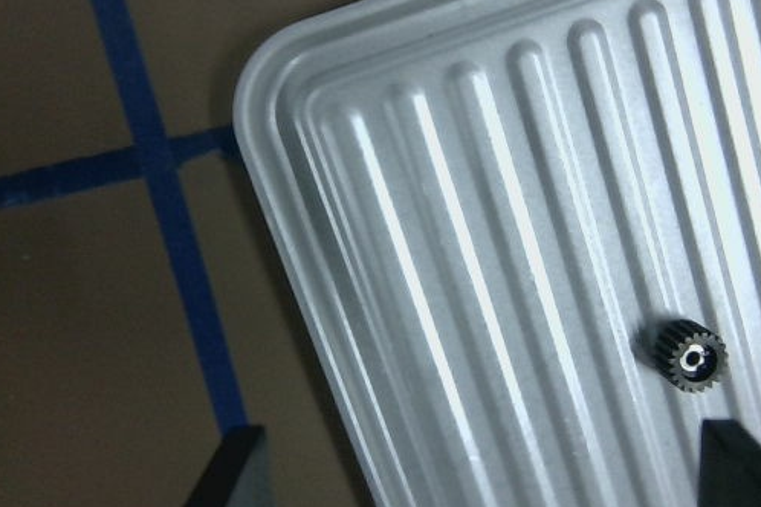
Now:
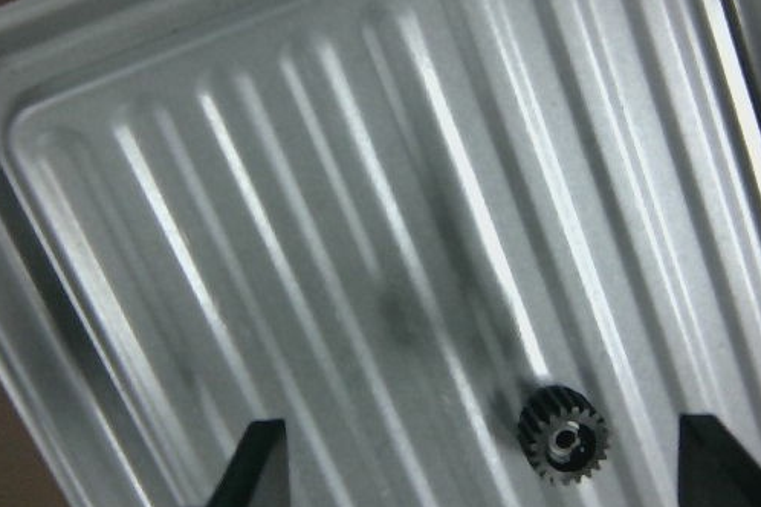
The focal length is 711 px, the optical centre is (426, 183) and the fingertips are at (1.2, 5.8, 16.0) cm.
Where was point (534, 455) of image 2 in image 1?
[672, 368]
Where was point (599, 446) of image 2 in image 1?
[720, 364]
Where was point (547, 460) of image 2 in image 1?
[680, 372]
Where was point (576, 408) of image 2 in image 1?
[705, 333]
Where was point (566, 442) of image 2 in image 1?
[693, 360]
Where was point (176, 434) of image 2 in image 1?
[399, 341]
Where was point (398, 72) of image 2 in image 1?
[590, 74]
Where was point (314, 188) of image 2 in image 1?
[520, 157]
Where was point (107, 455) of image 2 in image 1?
[347, 350]
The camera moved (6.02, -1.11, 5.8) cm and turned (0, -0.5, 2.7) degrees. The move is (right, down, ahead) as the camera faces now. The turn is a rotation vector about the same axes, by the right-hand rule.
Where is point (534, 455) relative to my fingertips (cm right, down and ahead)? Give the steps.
Same point in image 1: (672, 368)
Lens distortion: small
Without the rotation = (672, 368) rotated by (0, 0.5, -2.7) degrees = (687, 357)
Shift in x = 687 − 534 = 153 px
Pixels from centre = 687 − 426 = 261 px
Depth = (focal length × move right − pixels from centre × move ahead) / shift = (711 × 6.02 − 261 × 5.8) / 153 = (4280.22 − 1513.8) / 153 = 2766.42 / 153 = 18.1 cm
Right of the camera = (x − centre x) × depth / focal length = (534 − 426) × 18.1 / 711 = 2.7 cm
Down from the camera = (y − centre y) × depth / focal length = (455 − 183) × 18.1 / 711 = 6.9 cm
From the fingertips = (right, down, depth) − fingertips = (2.7, 6.9, 18.1) − (1.2, 5.8, 16.0) = (1.5, 1.1, 2.1) cm
Between the fingers? no
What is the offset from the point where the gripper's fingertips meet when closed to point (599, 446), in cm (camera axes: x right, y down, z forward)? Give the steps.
Same point in image 1: (720, 364)
Lens distortion: small
Without the rotation = (720, 364) rotated by (0, 0.5, -2.7) degrees = (736, 350)
Shift in x = 736 − 599 = 137 px
Pixels from centre = 736 − 426 = 310 px
Depth = (focal length × move right − pixels from centre × move ahead) / shift = (711 × 6.02 − 310 × 5.8) / 137 = (4280.22 − 1798) / 137 = 2482.22 / 137 = 18.1 cm
Right of the camera = (x − centre x) × depth / focal length = (599 − 426) × 18.1 / 711 = 4.4 cm
Down from the camera = (y − centre y) × depth / focal length = (446 − 183) × 18.1 / 711 = 6.7 cm
From the fingertips = (right, down, depth) − fingertips = (4.4, 6.7, 18.1) − (1.2, 5.8, 16.0) = (3.2, 0.9, 2.1) cm
Between the fingers? no
